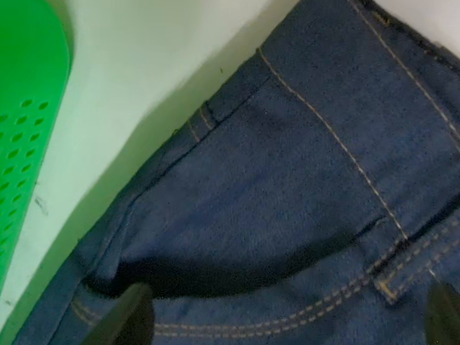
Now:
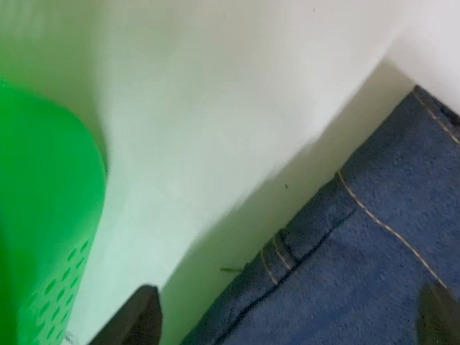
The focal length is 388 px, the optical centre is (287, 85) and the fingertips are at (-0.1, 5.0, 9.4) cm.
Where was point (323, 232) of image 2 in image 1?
[241, 98]
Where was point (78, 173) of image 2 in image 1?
[38, 39]
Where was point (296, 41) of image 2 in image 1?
out of view
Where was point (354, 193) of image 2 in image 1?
[269, 61]
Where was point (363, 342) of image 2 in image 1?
[282, 211]
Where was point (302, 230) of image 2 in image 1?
[223, 96]
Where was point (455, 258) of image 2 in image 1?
[361, 129]
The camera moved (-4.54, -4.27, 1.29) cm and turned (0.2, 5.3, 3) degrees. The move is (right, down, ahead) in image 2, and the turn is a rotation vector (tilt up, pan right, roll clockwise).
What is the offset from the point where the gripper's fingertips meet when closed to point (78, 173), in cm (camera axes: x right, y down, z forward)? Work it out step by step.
In image 1: (38, 39)
Lens distortion: small
With the camera's turn undone = (38, 39) rotated by (-0.2, -5.3, -3) degrees = (-18, 52)
Disparity in y = 52 - 173 = -121 px
Pixels from centre = 52 - 85 = -33 px
Depth = (focal length * move down - pixels from centre * move ahead) / disparity = (388 * (-4.27) - (-33) * 1.29) / (-121) = (-1656.76 - (-42.57)) / (-121) = -1614.19 / (-121) = 13.3 cm
Right of the camera: about -7.2 cm
Down from the camera: about 2.9 cm
Offset = (right, down, depth) - fingertips = (-7.2, 2.9, 13.3) - (-0.1, 5.0, 9.4) = (-7.1, -2.1, 3.9) cm
If I closed now, would that point be between the fingertips? no
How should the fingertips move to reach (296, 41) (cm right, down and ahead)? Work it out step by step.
In image 1: out of view, so can't triangulate
Depth: about 15.4 cm
Right of the camera: about 0.3 cm
Down from the camera: about -1.6 cm
Offset = (right, down, depth) - fingertips = (0.3, -1.6, 15.4) - (-0.1, 5.0, 9.4) = (0.4, -6.6, 6.0) cm
If I closed now, would that point be between the fingertips? no
